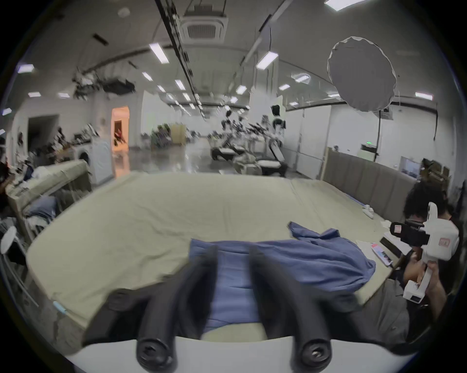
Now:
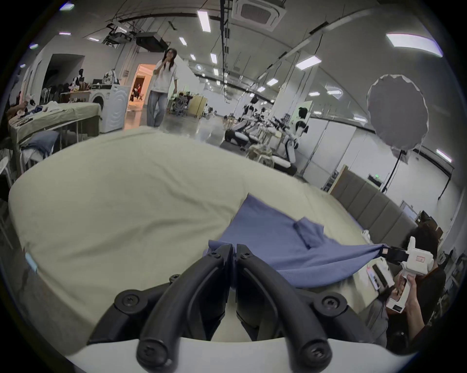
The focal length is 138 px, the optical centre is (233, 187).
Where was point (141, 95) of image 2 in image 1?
[124, 138]
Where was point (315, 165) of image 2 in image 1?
[305, 155]
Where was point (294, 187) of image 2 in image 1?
[280, 188]
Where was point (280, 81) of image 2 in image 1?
[247, 86]
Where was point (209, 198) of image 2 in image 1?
[190, 227]
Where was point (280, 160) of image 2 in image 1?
[268, 162]
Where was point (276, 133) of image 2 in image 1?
[258, 137]
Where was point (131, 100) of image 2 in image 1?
[115, 145]
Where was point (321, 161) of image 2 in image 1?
[309, 150]
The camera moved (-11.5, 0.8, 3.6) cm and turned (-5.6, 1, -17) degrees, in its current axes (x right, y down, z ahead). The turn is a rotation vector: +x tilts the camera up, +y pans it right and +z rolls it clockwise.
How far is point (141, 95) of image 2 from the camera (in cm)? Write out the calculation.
Match in image 1: (124, 138)
Lens distortion: too large to triangulate
Estimated depth ≈ 507.4 cm
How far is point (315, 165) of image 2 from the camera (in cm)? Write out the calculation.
Match in image 1: (305, 155)
Lens distortion: too large to triangulate
Estimated depth ≈ 311.2 cm
